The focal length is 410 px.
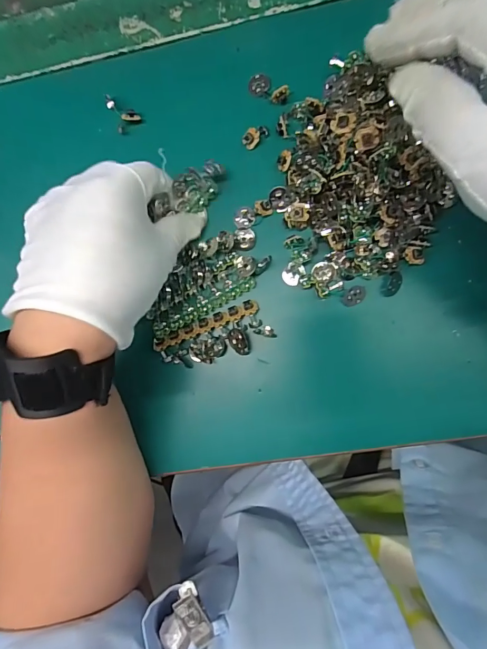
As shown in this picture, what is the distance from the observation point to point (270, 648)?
0.183 meters

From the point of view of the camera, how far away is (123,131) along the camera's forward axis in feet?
0.985

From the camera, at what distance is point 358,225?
0.262m

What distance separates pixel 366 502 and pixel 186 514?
0.711ft

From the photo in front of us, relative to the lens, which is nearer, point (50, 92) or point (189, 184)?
point (189, 184)

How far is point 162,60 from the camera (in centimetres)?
29.7

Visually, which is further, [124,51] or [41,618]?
[124,51]

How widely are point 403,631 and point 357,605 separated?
0.91 inches

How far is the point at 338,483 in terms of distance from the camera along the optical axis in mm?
346

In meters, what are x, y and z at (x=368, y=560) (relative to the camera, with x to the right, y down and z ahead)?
(0.066, 0.125, 0.216)

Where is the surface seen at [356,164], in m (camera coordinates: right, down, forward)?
(0.067, -0.095, 0.242)

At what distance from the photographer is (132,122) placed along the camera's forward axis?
0.298m

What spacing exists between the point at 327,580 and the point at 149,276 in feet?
0.596

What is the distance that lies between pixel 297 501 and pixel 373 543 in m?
0.069

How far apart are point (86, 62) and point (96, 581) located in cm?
35.5

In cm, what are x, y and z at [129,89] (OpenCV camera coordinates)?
(-8.3, -17.1, 29.7)

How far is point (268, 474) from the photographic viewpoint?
0.335 metres

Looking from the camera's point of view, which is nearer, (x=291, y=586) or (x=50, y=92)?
(x=291, y=586)

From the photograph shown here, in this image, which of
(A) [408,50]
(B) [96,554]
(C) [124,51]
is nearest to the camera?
(A) [408,50]

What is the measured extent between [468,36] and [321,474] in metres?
0.325

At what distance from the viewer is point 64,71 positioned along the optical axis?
12.15 inches

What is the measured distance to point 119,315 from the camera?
0.671ft

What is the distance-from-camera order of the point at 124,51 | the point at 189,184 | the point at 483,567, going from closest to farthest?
1. the point at 483,567
2. the point at 189,184
3. the point at 124,51
